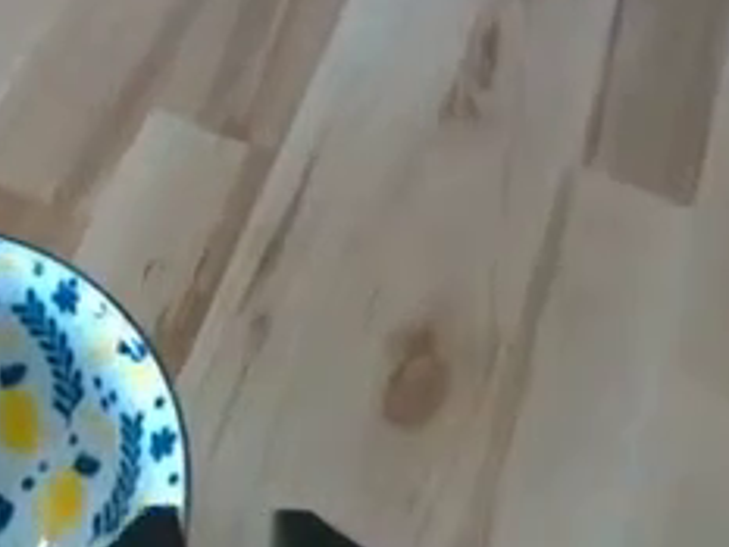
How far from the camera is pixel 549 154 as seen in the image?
36.4cm

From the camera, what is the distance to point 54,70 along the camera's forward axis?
32.8cm

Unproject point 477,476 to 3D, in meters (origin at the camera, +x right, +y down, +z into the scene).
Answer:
(0.031, 0.058, 0.297)

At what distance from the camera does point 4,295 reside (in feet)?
0.754

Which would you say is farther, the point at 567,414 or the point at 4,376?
the point at 567,414

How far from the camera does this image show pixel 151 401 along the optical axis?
226mm

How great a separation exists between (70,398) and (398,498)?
10.1 centimetres

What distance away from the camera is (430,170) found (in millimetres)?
347

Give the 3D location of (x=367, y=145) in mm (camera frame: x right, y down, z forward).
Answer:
(-1, -41, 346)

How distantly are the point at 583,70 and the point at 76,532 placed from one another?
0.812 feet

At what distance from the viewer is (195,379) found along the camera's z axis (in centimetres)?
28.7

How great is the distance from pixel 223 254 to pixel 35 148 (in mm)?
69

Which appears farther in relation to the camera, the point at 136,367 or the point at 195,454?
the point at 195,454

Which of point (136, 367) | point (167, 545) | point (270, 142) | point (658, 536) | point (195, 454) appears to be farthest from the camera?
point (270, 142)

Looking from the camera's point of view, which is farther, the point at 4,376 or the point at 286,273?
the point at 286,273

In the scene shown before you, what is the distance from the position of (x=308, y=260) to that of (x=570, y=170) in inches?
3.92

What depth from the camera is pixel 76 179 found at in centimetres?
31.0

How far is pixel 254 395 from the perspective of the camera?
290 millimetres

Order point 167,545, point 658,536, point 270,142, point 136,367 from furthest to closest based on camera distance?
point 270,142, point 658,536, point 136,367, point 167,545

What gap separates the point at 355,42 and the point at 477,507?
0.167 metres

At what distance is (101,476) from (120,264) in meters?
0.085

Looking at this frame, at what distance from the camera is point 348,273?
320 mm

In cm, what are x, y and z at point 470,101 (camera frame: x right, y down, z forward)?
(3.3, -5.7, 36.7)
